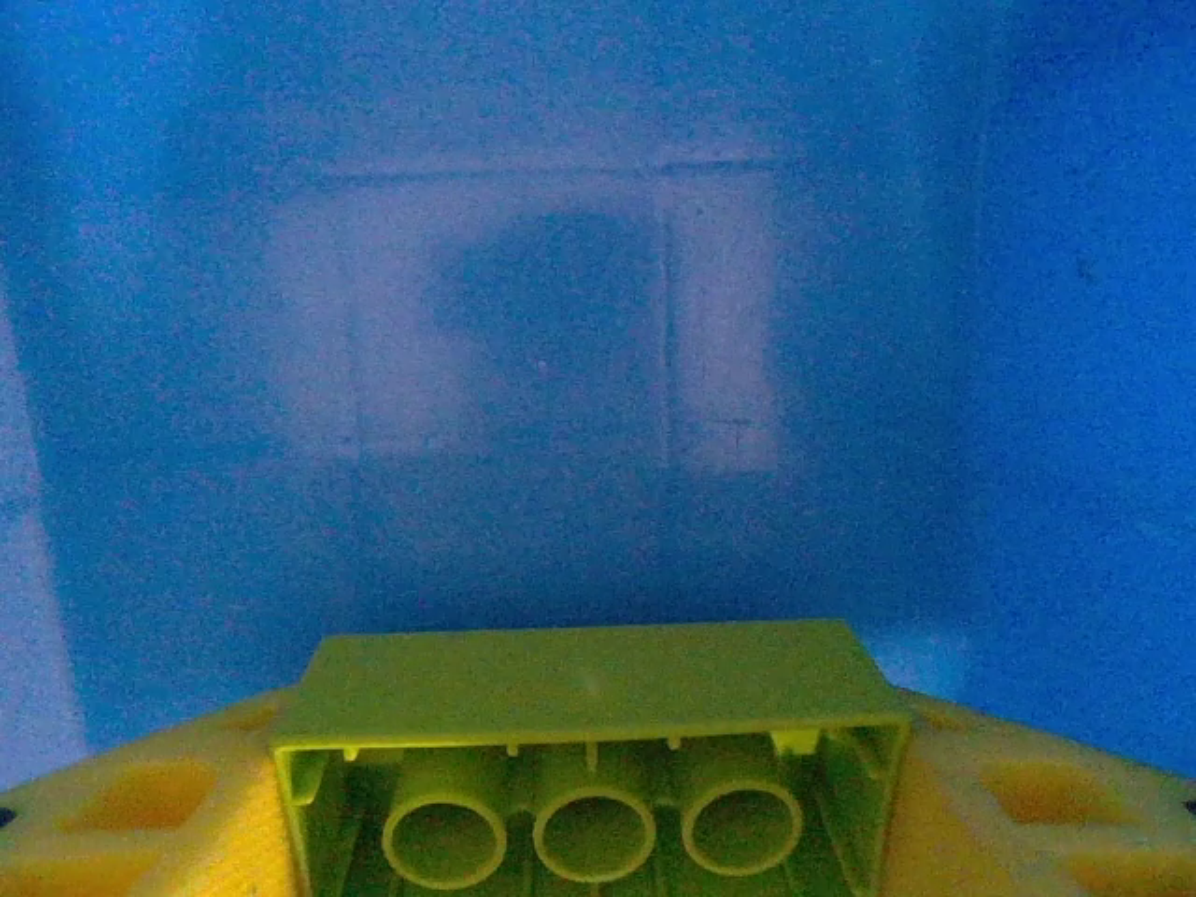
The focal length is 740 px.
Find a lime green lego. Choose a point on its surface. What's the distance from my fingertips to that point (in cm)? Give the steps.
Where the fingertips would meet: at (593, 728), depth ≈ 9.3 cm
Lime green lego: at (716, 757), depth ≈ 7.8 cm
Ahead = object depth - fingertip depth = 7.8 - 9.3 = -1.5 cm
Right of the fingertips ≈ 1.3 cm
Down from the fingertips ≈ -0.3 cm
Distance = √(ahead² + right² + down²) = √((-1.5)² + 1.3² + (-0.3)²) = 2.0 cm
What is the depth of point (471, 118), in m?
0.090
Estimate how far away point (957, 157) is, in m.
0.094
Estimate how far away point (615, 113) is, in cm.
9.1
